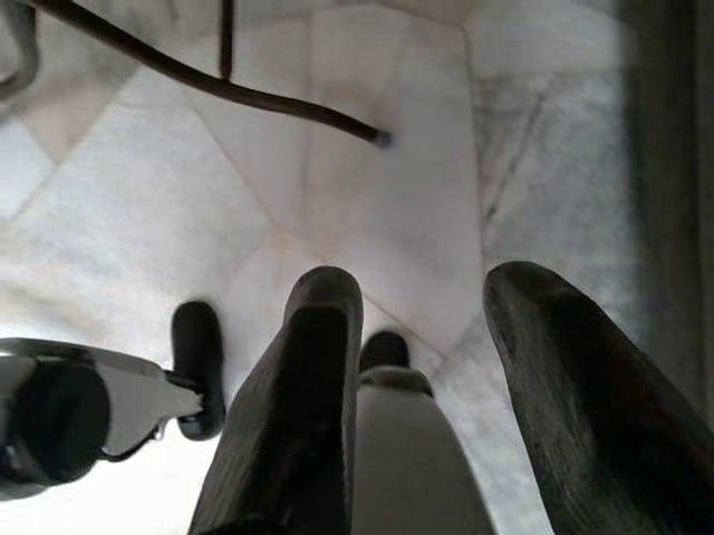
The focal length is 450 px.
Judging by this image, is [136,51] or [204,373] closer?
[136,51]

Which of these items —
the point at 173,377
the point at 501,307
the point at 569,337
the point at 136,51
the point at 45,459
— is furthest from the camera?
the point at 173,377

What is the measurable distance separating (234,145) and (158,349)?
31.5 cm

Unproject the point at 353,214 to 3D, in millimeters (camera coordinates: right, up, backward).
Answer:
(-10, 68, -645)

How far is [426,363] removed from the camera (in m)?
0.63

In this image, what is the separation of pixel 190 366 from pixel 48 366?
0.983 ft

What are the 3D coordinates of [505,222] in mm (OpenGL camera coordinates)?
(206, 56, -638)

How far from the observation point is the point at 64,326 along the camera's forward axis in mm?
655

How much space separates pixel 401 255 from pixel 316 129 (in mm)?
220

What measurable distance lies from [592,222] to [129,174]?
2.210ft

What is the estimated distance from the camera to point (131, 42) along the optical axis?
43.9cm

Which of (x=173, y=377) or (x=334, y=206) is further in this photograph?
(x=334, y=206)

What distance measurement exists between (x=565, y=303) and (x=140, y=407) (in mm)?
448

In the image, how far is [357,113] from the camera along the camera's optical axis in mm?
654

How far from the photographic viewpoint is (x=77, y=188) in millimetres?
665

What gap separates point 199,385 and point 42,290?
0.933 feet

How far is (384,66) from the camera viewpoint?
2.150ft

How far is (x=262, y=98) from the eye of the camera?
54.1 centimetres

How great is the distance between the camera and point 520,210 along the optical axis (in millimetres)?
639

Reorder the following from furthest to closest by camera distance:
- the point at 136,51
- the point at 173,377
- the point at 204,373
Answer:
the point at 204,373 → the point at 173,377 → the point at 136,51

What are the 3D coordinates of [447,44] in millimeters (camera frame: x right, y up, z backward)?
(128, 318, -655)

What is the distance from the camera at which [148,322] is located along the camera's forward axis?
0.65 metres
